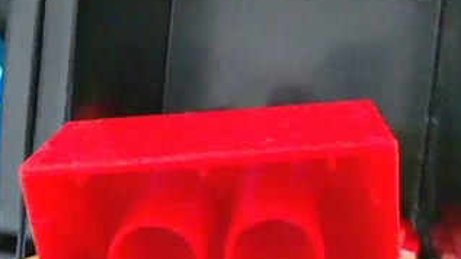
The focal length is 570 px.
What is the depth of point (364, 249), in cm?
7.3
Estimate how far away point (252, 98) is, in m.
0.215
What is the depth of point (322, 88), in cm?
20.9
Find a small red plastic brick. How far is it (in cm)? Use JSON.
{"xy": [227, 239], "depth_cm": 7.0}
